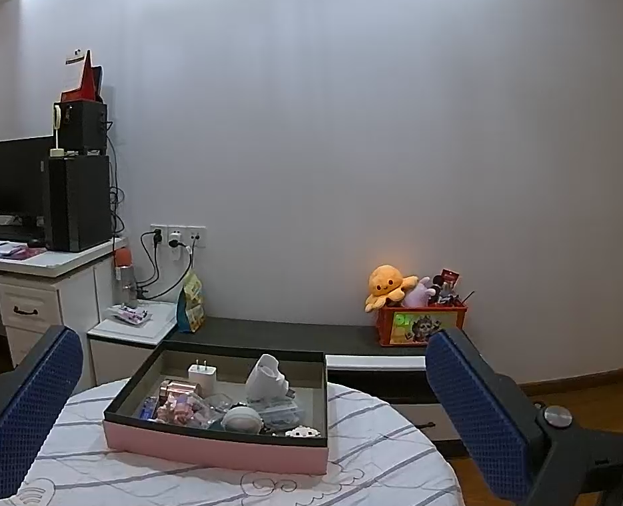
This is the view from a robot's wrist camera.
* **distance from camera to the point at (149, 117):** 1.55 m
* **distance from camera to the point at (508, 408):** 0.09 m
* **distance from camera to the point at (261, 403):** 0.54 m
* **distance from camera to the point at (256, 183):** 1.60 m
* **distance from camera to the point at (511, 195):** 1.58 m
* **distance from camera to the point at (552, 335):** 1.71 m
* **the point at (256, 183) to the point at (149, 117) dist:** 0.54 m
